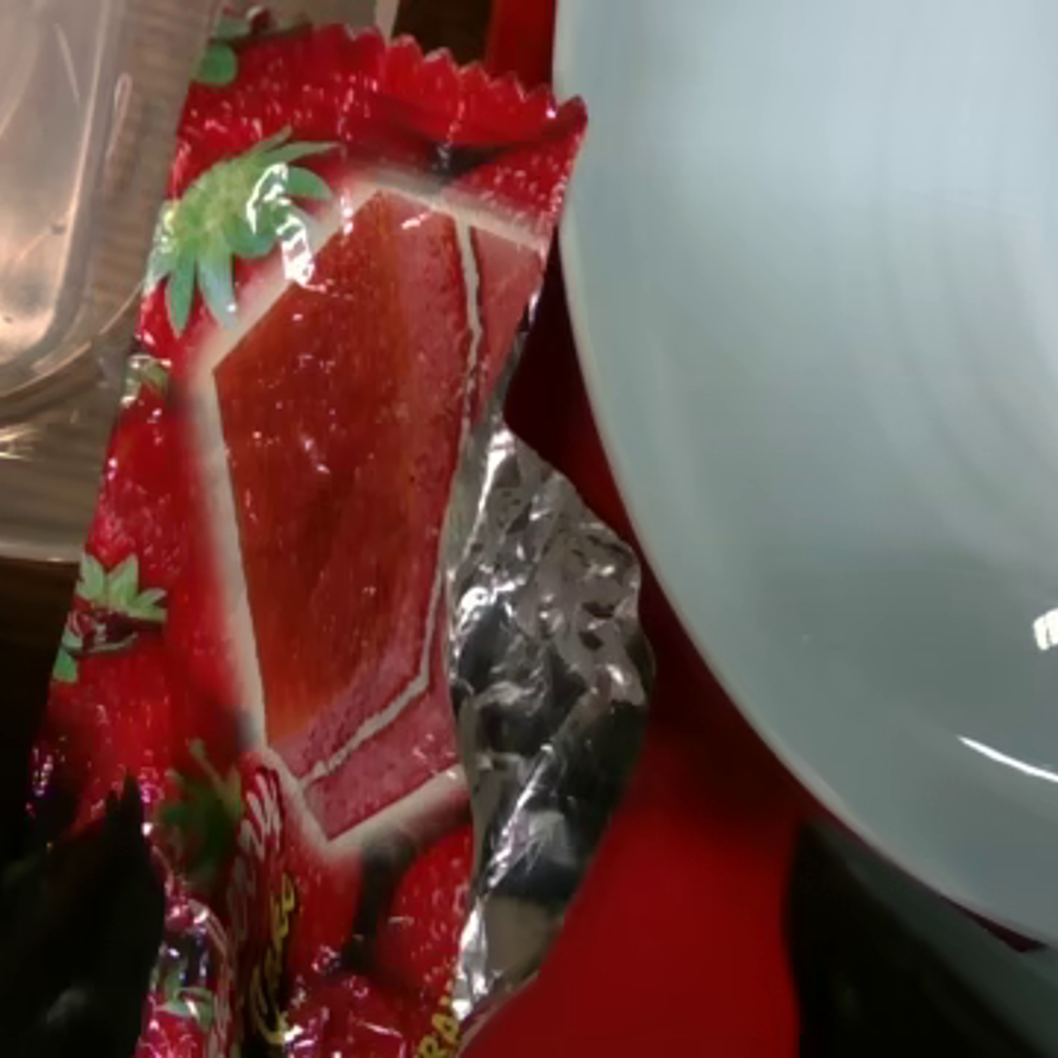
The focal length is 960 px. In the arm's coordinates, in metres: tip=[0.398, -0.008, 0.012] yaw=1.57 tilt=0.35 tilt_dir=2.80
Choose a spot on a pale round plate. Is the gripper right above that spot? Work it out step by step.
Pale round plate: pixel (988, 236)
Where the gripper would land: (441, 786)
Gap right in the image ≈ 0.066 m
Gap up in the image ≈ 0.067 m
Image right, in the arm's axes = (cos(yaw), sin(yaw)) = (cos(1.57), sin(1.57)) = (0.001, 1.000)
Image up, in the arm's axes = (-sin(yaw), cos(yaw)) = (-1.000, 0.001)
Move = gap right × image right + gap up × image up = 0.066 × (0.001, 1.000) + 0.067 × (-1.000, 0.001) = (-0.067, 0.066) m
Target = tip + move = (0.398, -0.008) + (-0.067, 0.066) = (0.331, 0.058) m
Distance to move = √((-0.067)² + 0.066²) = 0.094 m
Lined up (within 0.02 m)? 0.094 ≥ 0.02, so no
